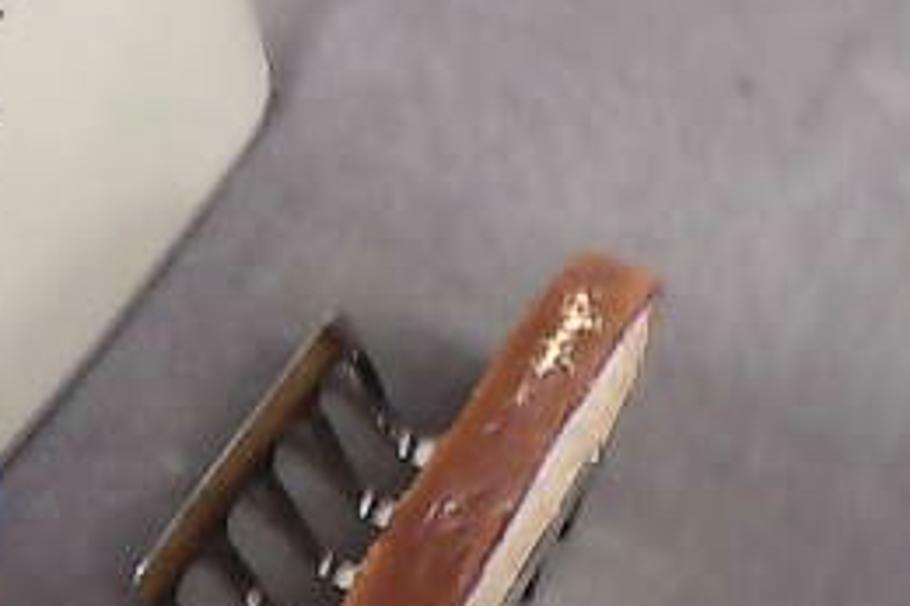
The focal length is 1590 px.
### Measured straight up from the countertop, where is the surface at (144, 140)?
Its height is 64 mm.

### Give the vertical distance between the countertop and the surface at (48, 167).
Its height is 91 mm.

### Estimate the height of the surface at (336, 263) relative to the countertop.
It's 0 mm up.

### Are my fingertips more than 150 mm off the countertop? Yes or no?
yes

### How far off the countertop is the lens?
It's 391 mm up.

